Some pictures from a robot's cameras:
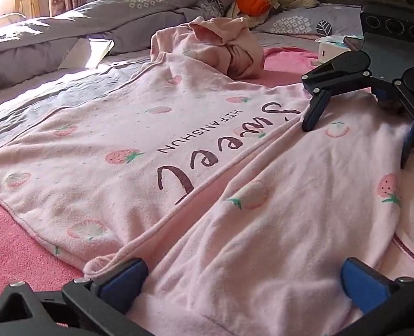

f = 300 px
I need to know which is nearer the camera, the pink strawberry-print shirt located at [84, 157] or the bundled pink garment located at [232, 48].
the pink strawberry-print shirt
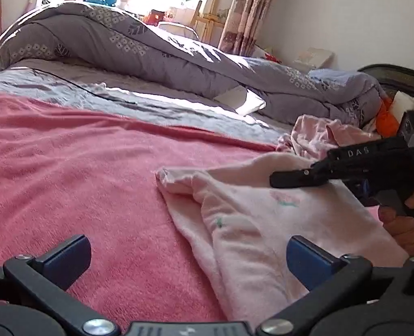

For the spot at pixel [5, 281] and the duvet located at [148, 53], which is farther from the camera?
the duvet located at [148, 53]
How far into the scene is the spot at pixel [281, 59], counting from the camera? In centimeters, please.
253.1 cm
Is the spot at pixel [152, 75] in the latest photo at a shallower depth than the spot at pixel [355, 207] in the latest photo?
no
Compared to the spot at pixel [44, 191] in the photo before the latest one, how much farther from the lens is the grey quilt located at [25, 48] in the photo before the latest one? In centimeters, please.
52.6 cm
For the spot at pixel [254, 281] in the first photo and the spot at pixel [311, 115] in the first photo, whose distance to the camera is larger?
the spot at pixel [311, 115] in the first photo
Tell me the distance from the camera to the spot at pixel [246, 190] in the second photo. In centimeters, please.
26.8 cm
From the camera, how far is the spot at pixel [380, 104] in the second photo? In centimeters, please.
138.2 cm
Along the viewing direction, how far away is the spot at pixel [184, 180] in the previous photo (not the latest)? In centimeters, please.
22.5 cm
